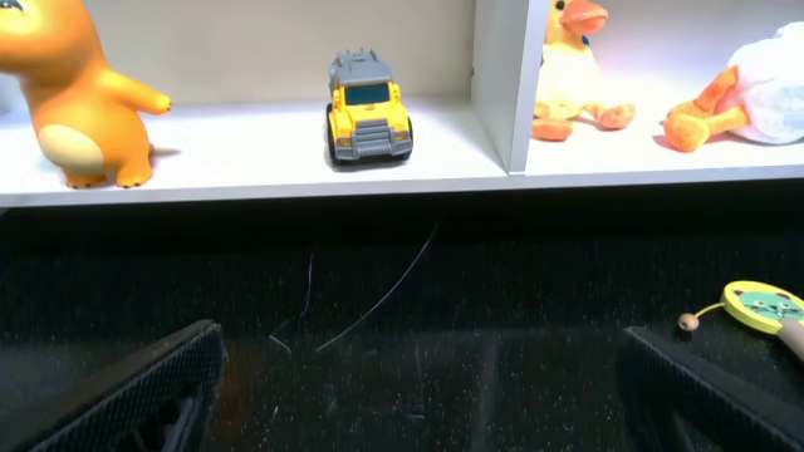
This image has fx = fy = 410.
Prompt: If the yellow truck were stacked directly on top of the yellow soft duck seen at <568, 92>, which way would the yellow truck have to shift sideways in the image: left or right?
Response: Right

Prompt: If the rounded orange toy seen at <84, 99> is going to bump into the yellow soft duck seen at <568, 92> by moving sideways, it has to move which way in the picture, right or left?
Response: Right

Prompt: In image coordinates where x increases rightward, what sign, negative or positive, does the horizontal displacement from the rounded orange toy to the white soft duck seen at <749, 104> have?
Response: Positive

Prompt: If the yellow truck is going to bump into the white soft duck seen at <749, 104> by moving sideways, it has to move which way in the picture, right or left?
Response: Right

